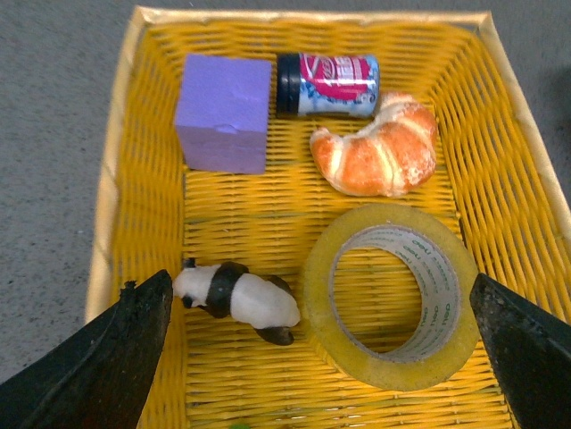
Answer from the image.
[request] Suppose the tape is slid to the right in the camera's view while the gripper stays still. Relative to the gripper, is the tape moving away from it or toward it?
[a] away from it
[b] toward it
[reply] [a]
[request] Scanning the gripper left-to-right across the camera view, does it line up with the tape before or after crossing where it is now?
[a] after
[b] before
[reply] [a]
